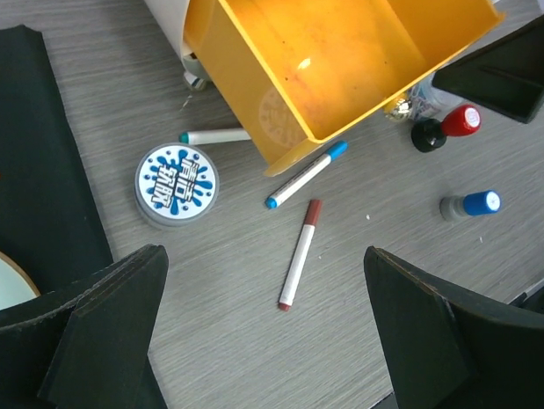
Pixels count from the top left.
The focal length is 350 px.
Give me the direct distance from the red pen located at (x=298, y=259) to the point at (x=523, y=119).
22.3 centimeters
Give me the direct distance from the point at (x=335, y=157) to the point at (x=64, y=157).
27.0 centimeters
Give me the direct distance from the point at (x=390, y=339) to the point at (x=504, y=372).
5.8 centimeters
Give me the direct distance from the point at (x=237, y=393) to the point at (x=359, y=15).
37.2 centimeters
